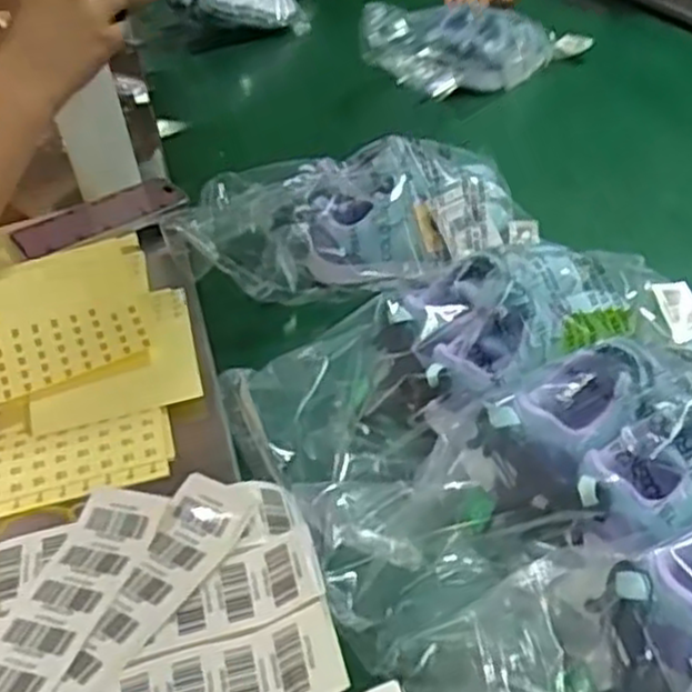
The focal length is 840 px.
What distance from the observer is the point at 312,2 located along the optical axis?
1.543m

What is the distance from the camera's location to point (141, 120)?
1.195 metres

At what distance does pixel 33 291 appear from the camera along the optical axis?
0.656 m

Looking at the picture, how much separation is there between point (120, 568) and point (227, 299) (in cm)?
32.9

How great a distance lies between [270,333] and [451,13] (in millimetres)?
590

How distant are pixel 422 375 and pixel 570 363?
93mm

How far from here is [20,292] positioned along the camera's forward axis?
2.155ft

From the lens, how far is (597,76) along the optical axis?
1051 millimetres

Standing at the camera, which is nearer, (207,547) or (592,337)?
(207,547)

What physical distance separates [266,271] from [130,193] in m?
0.242

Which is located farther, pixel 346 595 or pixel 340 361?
pixel 340 361

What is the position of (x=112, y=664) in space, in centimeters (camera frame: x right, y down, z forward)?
(-11.6, 15.9, 43.2)

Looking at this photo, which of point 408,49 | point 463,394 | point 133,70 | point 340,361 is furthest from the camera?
point 133,70

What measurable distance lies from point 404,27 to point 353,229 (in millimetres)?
448

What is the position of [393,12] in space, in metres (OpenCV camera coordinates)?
(0.059, -0.410, 1.029)

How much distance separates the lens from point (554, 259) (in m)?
0.574

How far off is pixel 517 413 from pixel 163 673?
235 millimetres

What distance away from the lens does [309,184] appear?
74.9 centimetres

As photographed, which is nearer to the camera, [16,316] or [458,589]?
[458,589]

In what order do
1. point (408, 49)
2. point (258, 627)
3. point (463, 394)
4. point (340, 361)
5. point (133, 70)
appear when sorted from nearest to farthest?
point (258, 627), point (463, 394), point (340, 361), point (408, 49), point (133, 70)

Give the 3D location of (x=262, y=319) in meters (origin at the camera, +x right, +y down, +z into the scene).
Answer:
(-0.070, -0.023, 0.720)

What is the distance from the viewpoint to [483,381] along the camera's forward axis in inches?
20.91

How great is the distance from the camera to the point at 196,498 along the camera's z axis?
50.6 centimetres
